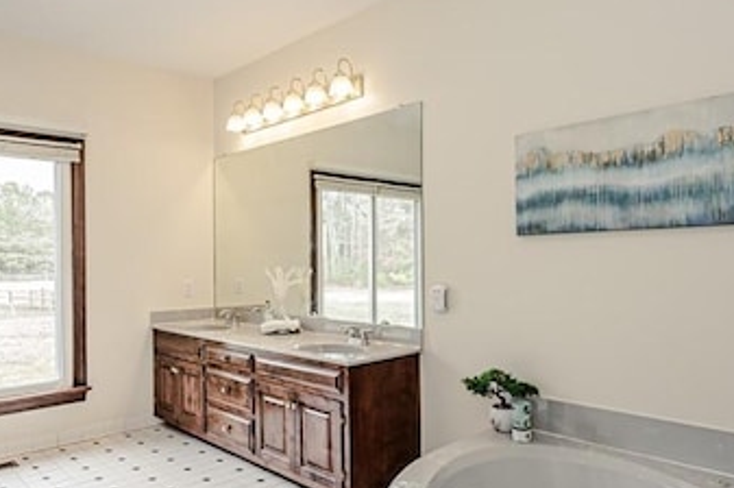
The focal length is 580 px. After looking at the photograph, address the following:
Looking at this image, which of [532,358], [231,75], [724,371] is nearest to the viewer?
[724,371]

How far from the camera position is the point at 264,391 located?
3.42 metres

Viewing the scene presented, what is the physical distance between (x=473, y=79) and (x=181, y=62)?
2.43m

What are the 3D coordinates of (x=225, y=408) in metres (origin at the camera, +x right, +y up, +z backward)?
(-0.94, -1.08, -3.72)

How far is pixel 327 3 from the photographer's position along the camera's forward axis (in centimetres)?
345

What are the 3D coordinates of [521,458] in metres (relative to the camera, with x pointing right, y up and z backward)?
(0.63, -0.89, -2.42)

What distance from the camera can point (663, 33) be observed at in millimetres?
2328

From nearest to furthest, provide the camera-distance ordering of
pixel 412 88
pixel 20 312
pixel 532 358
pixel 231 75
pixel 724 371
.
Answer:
pixel 724 371 → pixel 532 358 → pixel 412 88 → pixel 20 312 → pixel 231 75

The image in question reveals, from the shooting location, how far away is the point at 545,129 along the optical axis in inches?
105

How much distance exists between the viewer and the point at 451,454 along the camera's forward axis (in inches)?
92.3

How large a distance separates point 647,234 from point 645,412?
0.70 m

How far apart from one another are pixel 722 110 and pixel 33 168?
3989 millimetres

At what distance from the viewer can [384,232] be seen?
3458 mm

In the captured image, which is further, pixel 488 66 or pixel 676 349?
pixel 488 66

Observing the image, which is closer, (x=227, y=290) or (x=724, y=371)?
(x=724, y=371)

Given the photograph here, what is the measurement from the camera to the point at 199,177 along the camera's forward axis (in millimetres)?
4722

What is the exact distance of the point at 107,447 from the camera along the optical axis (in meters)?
3.88

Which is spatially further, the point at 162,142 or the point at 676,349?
the point at 162,142

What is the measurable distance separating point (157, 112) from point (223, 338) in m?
1.91

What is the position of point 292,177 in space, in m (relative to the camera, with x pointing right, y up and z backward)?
(-0.53, 0.46, -4.08)

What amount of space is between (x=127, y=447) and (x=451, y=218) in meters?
2.73

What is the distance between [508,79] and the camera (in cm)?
280

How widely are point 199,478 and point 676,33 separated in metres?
3.26
